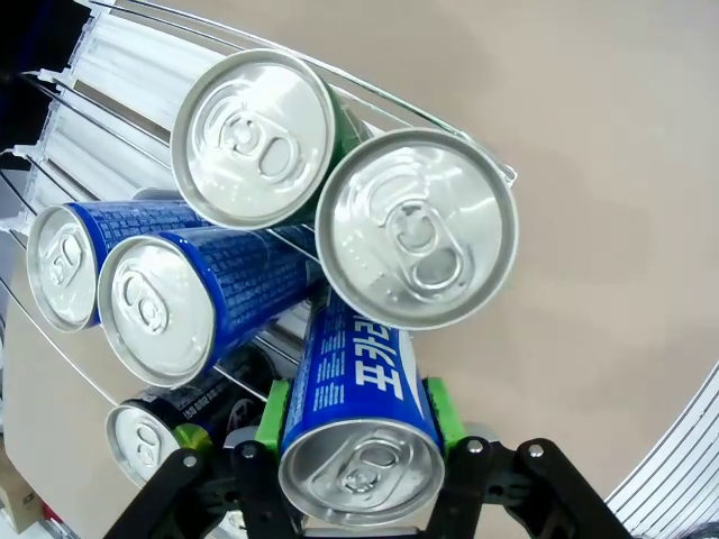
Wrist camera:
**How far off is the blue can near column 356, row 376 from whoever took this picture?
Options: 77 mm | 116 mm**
116 mm

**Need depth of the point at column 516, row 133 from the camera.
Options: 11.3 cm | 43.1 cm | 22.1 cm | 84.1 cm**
22.1 cm

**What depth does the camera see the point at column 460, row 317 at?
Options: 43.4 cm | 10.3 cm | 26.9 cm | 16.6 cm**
10.3 cm

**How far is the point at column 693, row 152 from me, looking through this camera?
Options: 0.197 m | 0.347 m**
0.197 m

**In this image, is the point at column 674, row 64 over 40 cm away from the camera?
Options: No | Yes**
No

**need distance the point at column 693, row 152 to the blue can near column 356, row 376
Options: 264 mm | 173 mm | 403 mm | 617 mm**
264 mm

